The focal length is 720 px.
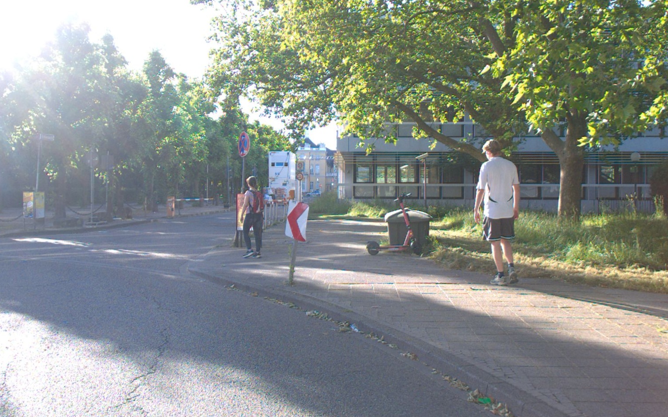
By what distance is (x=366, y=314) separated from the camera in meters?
7.89

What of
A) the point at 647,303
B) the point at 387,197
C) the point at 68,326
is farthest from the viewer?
the point at 387,197

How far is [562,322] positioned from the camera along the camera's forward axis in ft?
24.3

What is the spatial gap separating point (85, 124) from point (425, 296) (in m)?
27.6

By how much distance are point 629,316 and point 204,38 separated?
23101mm

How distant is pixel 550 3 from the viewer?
1053 centimetres

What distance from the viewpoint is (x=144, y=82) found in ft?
132

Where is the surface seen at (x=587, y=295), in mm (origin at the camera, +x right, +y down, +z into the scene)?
(3191, 1044, 9193)

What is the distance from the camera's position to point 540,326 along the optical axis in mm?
7265

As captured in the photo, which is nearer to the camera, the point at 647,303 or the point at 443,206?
the point at 647,303

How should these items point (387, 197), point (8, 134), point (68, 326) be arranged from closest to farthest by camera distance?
point (68, 326) < point (8, 134) < point (387, 197)

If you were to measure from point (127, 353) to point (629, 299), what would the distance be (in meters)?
5.96

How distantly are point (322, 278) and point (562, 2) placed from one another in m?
4.97

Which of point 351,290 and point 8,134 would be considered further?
point 8,134

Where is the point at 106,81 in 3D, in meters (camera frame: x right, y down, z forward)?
(-10.71, -5.70, 33.34)

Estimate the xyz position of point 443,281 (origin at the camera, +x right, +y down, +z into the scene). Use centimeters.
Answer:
(155, 99, 1025)

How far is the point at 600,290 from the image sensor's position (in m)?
9.56

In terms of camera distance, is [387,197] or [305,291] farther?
[387,197]

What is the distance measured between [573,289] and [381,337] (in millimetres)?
3564

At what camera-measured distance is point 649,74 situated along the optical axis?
7.53 meters

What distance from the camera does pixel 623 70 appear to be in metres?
7.83

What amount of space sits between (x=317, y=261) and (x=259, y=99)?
18.2m

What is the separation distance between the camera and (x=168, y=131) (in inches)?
1794
